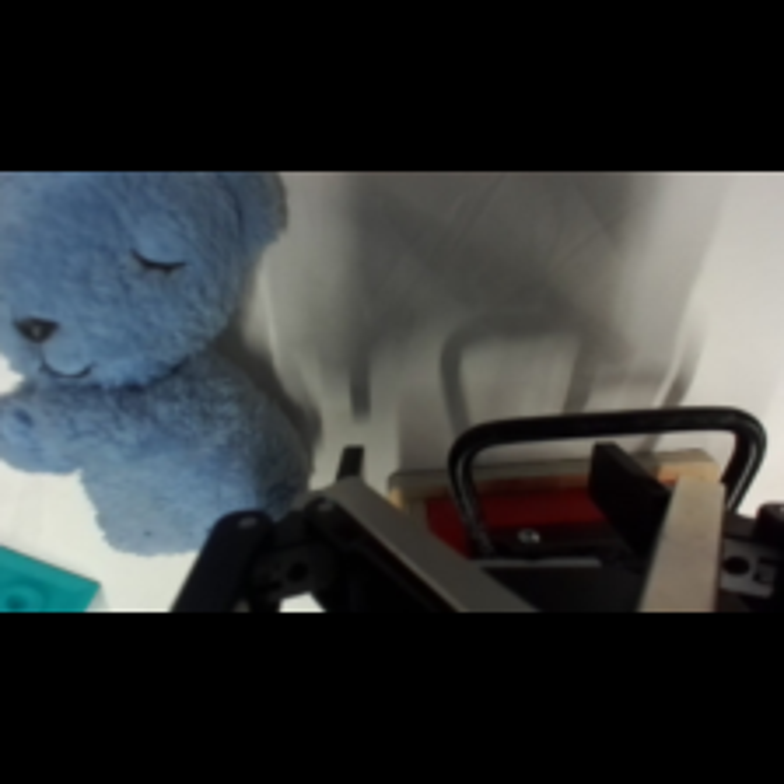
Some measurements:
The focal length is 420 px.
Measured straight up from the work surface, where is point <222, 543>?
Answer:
Approx. 9.0 centimeters.
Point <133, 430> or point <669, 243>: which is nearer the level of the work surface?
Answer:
Point <669, 243>.
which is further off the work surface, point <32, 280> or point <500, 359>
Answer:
Point <32, 280>.
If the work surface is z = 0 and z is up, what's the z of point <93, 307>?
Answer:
Approx. 5.2 centimeters.
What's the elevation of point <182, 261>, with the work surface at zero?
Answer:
Approx. 3.8 centimeters.
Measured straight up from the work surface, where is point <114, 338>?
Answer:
Approx. 5.3 centimeters.
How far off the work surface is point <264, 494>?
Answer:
Approx. 4.8 centimeters.
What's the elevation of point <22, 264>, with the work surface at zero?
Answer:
Approx. 4.9 centimeters.
